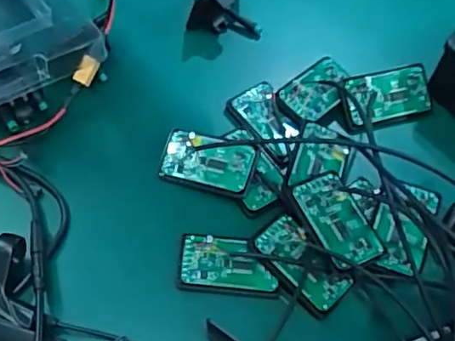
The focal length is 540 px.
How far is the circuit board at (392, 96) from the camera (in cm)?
48.6
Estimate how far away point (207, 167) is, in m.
0.455
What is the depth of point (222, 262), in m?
0.415
